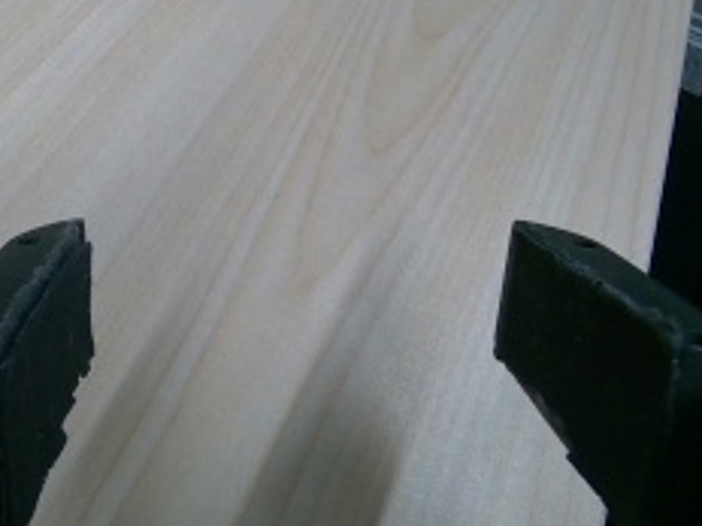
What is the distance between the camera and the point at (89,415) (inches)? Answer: 4.6 in
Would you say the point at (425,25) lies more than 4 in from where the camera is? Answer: Yes
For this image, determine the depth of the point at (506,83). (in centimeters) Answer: 18.4 cm
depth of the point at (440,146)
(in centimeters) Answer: 16.7 cm
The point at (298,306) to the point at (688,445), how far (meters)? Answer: 0.078 m
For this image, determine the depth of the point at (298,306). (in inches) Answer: 5.4 in
